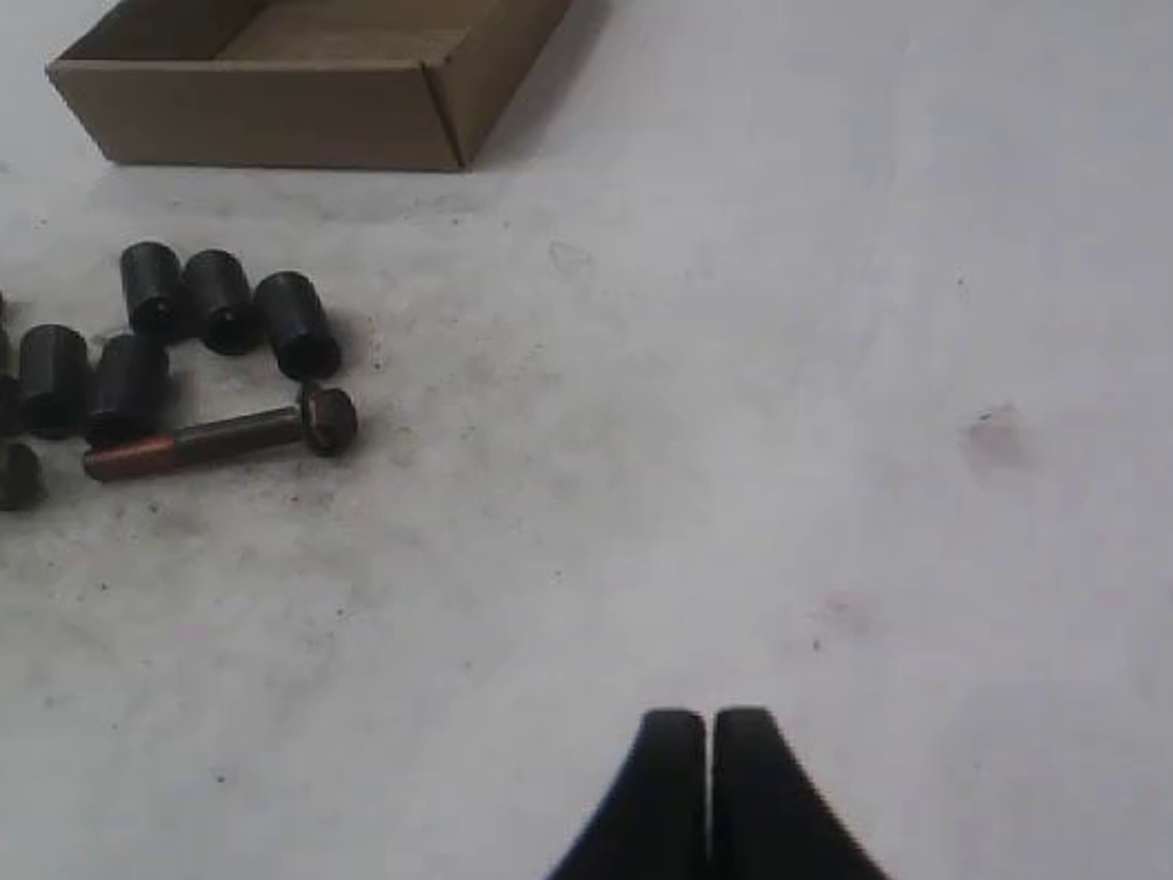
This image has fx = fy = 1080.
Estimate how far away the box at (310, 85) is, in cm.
38.7
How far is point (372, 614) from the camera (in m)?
0.256
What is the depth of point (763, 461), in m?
0.273
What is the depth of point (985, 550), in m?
0.248
